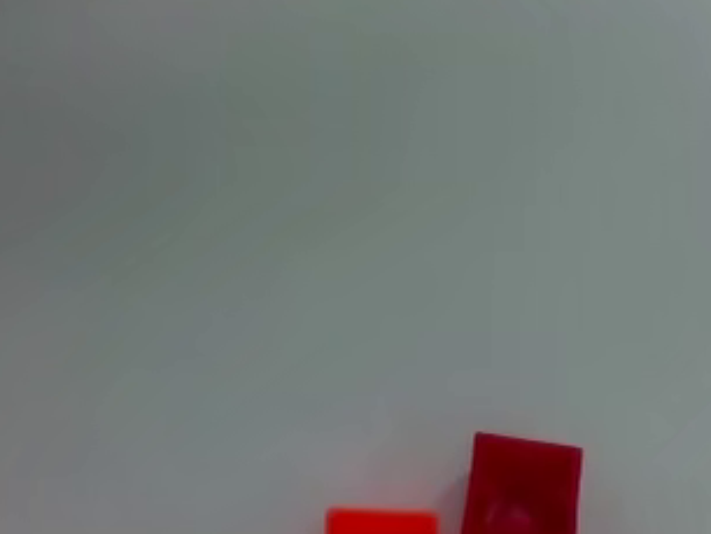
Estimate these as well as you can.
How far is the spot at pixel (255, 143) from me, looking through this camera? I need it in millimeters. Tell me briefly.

225 millimeters.

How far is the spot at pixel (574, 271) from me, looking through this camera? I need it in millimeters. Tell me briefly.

It's roughly 217 millimeters from the lens.

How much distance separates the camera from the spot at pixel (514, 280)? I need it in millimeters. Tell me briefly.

It's 217 millimeters away.

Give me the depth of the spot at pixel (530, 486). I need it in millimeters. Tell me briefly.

Somewhere near 200 millimeters.

